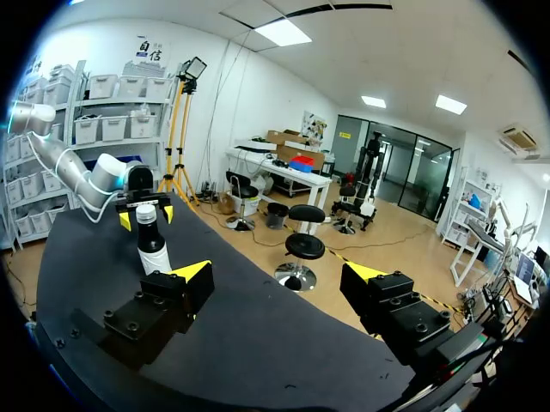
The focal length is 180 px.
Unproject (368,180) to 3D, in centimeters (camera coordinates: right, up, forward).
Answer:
(142.7, 38.6, 265.4)

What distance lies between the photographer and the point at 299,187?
11.440 feet

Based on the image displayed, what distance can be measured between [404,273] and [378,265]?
39.0 cm

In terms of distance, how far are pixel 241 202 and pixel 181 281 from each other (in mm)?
2030

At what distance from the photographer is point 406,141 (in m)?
3.74

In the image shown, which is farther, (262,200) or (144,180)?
(262,200)

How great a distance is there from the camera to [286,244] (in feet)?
4.38

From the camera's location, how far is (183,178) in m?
2.23

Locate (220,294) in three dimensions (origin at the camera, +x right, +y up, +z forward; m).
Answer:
(-0.134, -0.204, 0.359)

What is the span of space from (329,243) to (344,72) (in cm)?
274.4

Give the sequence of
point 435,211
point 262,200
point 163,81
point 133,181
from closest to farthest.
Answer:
point 133,181 → point 163,81 → point 262,200 → point 435,211

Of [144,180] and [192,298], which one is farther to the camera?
[144,180]

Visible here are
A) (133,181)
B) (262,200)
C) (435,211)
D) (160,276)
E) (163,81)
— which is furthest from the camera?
(435,211)

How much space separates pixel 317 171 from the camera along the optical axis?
3.26 m

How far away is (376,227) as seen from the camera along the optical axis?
2.82 metres

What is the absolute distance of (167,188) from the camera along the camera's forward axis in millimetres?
1759

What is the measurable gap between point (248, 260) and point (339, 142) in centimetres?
523.7

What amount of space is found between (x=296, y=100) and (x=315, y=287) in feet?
11.06

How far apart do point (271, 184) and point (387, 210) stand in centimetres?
280.2

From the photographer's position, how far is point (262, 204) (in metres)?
2.81

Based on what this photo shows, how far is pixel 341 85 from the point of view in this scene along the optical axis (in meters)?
2.92

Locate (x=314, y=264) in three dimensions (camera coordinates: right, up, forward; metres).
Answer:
(0.345, -0.600, 1.716)

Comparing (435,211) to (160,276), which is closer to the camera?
(160,276)
